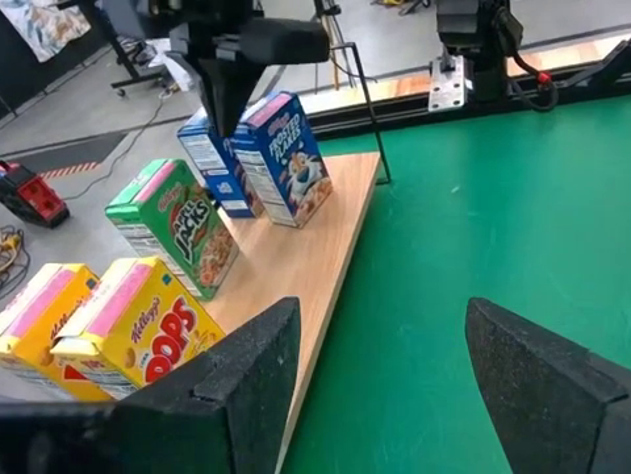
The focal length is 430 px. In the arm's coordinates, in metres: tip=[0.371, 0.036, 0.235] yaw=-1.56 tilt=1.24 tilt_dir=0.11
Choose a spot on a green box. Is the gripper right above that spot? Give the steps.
Green box: pixel (162, 211)
Where the gripper would land: below the image
Error right in the image: about -0.198 m
Error up in the image: about 0.225 m
Image right, in the arm's axes = (cos(yaw), sin(yaw)) = (cos(-1.56), sin(-1.56)) = (0.011, -1.000)
Image up, in the arm's axes = (-sin(yaw), cos(yaw)) = (1.000, 0.011)
Move = error right * image right + error up * image up = -0.198 * (0.011, -1.000) + 0.225 * (1.000, 0.011) = (0.223, 0.200) m
New position = tip + move = (0.371, 0.036) + (0.223, 0.200) = (0.594, 0.236) m
Length of the move = sqrt(0.223^2 + 0.200^2) = 0.300 m
Lined up (within 0.02 m)? 0.300 >= 0.02, so no
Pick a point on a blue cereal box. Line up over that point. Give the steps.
Blue cereal box: pixel (276, 145)
Where the gripper would land: below the image
Error right in the image: about -0.105 m
Error up in the image: about 0.306 m
Image right, in the arm's axes = (cos(yaw), sin(yaw)) = (cos(-1.56), sin(-1.56)) = (0.011, -1.000)
Image up, in the arm's axes = (-sin(yaw), cos(yaw)) = (1.000, 0.011)
Move = error right * image right + error up * image up = -0.105 * (0.011, -1.000) + 0.306 * (1.000, 0.011) = (0.305, 0.108) m
New position = tip + move = (0.371, 0.036) + (0.305, 0.108) = (0.676, 0.144) m
Length of the move = sqrt(0.305^2 + 0.108^2) = 0.324 m
Lined up before moving (within 0.02 m)? 0.324 >= 0.02, so no
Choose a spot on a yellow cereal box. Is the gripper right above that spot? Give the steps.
Yellow cereal box: pixel (141, 328)
Where the gripper would land: below the image
Error right in the image: about -0.168 m
Error up in the image: about 0.097 m
Image right, in the arm's axes = (cos(yaw), sin(yaw)) = (cos(-1.56), sin(-1.56)) = (0.011, -1.000)
Image up, in the arm's axes = (-sin(yaw), cos(yaw)) = (1.000, 0.011)
Move = error right * image right + error up * image up = -0.168 * (0.011, -1.000) + 0.097 * (1.000, 0.011) = (0.095, 0.169) m
New position = tip + move = (0.371, 0.036) + (0.095, 0.169) = (0.466, 0.205) m
Length of the move = sqrt(0.095^2 + 0.169^2) = 0.194 m
Lined up (within 0.02 m)? 0.194 >= 0.02, so no
